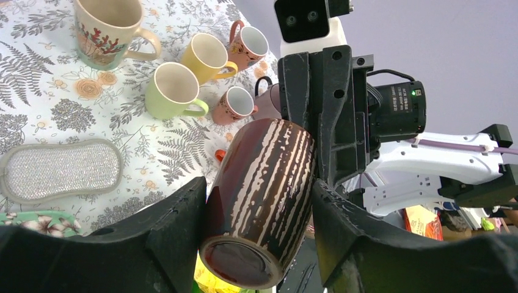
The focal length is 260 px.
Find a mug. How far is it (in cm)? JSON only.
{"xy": [262, 207], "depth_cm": 12.3}
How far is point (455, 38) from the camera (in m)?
0.614
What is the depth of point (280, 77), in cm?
22.2
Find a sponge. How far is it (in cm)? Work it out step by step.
Location: (61, 170)
Edges: (58, 144), (63, 197)
Apparent size = sqrt((63 - 58)**2 + (197 - 144)**2) = 53 px
True size ~ 8.3 cm
Distance from the camera = focal length * true size / apparent size = 260 * 8.3 / 53 = 40.7 cm
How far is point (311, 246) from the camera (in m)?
0.666
